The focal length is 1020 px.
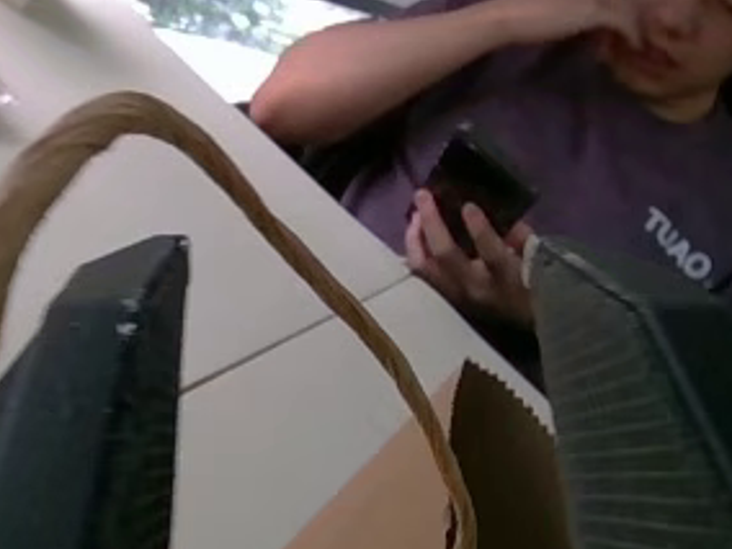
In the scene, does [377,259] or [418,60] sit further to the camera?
[418,60]

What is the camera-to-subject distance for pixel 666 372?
74mm

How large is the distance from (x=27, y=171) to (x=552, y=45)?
1017mm

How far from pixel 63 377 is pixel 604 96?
1.017 metres

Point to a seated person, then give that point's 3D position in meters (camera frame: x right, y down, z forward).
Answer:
(601, 143), at (0.228, -0.130, 1.017)

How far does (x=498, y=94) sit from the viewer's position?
1031mm

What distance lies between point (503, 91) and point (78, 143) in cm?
98.8

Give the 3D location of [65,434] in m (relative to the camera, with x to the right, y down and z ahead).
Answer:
(-0.019, 0.010, 0.064)

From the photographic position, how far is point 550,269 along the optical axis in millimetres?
102

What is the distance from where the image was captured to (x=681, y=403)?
0.235 feet

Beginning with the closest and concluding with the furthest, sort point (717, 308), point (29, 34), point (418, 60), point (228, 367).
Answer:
point (717, 308)
point (228, 367)
point (29, 34)
point (418, 60)

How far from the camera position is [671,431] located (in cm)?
7.2

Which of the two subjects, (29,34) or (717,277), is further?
(717,277)

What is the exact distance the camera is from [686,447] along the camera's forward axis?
0.070 m

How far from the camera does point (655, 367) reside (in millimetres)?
75

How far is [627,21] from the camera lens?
37.74 inches

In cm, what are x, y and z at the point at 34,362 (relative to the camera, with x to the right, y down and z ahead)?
(-2.3, 0.6, 7.0)
